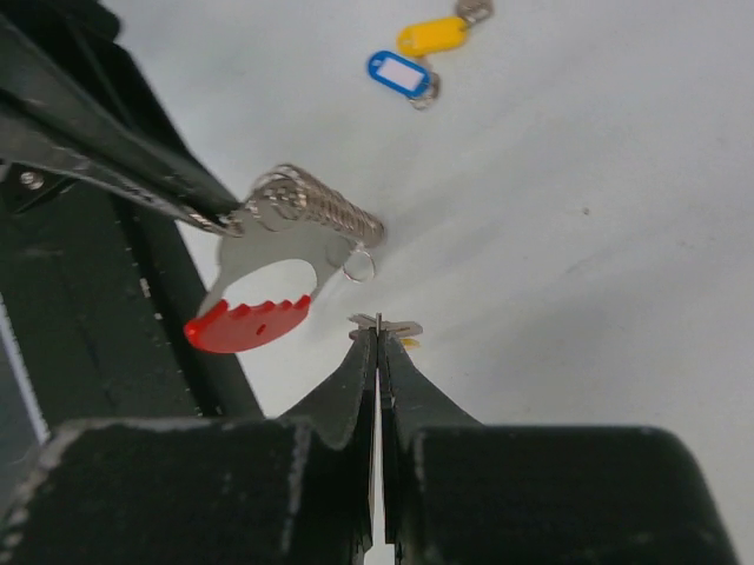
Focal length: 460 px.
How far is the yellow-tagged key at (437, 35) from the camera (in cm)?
30.9
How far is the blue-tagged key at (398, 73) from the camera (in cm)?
31.6
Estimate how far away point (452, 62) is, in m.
0.311
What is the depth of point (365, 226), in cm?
28.0
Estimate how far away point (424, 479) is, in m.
0.033
